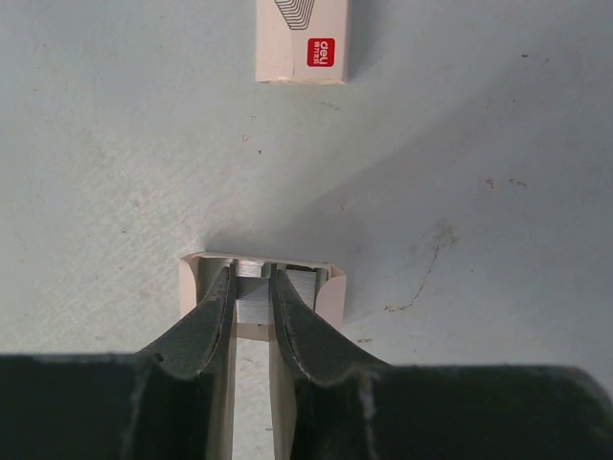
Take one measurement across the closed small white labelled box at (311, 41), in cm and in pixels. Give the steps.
Actual span ≈ 3.0 cm
Endpoints: (256, 40), (348, 42)
Span in the image = √((348 − 256)² + (42 − 40)²) = 92 px
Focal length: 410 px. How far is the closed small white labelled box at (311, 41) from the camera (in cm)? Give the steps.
Depth = focal length × actual span / span in the image = 410 × 3.0 / 92 = 13.4 cm
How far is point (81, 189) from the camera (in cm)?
18.1
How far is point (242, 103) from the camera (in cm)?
15.7
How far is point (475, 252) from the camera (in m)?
0.151
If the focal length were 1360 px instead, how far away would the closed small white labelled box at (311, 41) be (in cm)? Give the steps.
Depth = focal length × actual span / span in the image = 1360 × 3.0 / 92 = 44.3 cm
